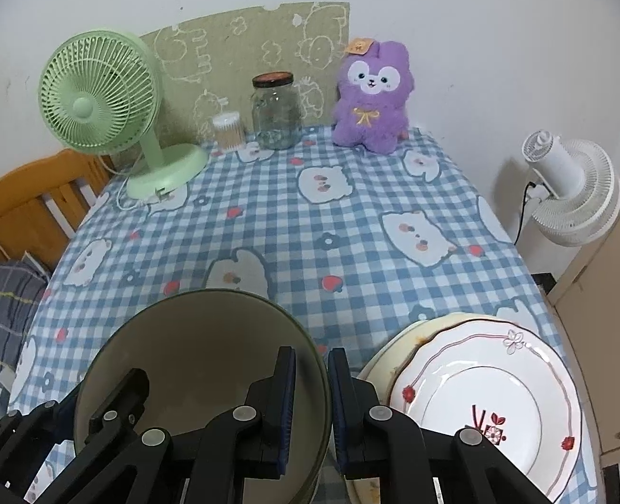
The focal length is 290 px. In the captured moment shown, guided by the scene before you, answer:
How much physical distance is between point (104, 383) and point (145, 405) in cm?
2.5

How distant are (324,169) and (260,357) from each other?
388 millimetres

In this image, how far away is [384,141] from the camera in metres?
0.478

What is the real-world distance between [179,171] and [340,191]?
0.282 metres

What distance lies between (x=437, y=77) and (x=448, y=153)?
0.200 metres

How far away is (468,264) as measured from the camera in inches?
12.37

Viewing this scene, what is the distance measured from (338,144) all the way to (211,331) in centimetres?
46.2

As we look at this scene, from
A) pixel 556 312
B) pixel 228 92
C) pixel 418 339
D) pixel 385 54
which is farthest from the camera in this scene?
pixel 556 312

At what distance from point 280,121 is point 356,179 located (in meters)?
0.179

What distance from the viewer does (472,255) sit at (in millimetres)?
325

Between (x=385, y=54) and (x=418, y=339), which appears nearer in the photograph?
(x=418, y=339)

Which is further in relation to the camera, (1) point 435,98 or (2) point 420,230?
(1) point 435,98

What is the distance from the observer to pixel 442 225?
365 millimetres

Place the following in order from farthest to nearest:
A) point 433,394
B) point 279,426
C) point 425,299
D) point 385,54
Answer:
1. point 385,54
2. point 425,299
3. point 433,394
4. point 279,426

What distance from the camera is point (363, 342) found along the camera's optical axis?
257 millimetres

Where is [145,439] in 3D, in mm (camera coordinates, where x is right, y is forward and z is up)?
(-44, 57, -48)

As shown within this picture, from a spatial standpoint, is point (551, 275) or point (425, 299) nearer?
point (425, 299)

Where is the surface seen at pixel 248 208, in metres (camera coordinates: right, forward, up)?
(-0.086, 0.403, 0.062)

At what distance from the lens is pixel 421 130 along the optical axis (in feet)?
1.858

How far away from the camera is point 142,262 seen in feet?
1.142

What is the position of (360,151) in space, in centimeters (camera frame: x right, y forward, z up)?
(8.9, 49.5, 17.9)

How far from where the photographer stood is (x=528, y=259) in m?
0.979

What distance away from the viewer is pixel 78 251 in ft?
1.239
